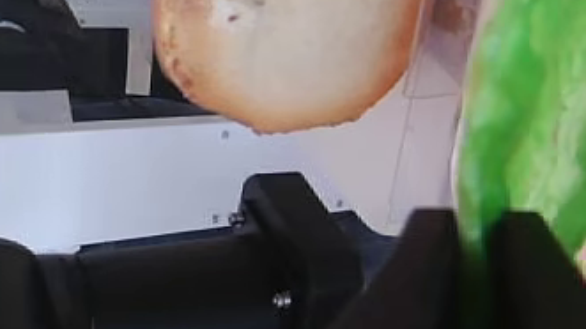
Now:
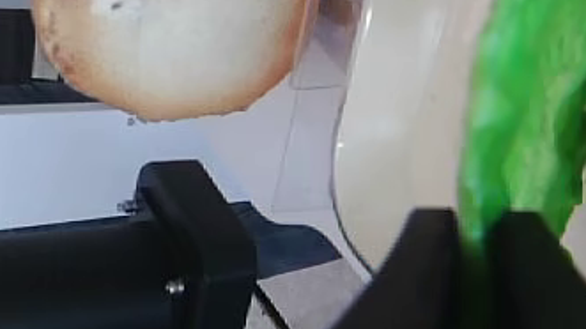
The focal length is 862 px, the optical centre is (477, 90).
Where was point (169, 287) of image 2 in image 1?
[276, 300]
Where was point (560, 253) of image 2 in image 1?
on the gripper
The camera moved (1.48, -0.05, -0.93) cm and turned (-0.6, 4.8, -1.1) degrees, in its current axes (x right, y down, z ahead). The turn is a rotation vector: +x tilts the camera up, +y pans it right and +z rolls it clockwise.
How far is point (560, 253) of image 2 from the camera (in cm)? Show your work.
In image 1: it moves with the camera, so can't triangulate
Depth: about 10.4 cm
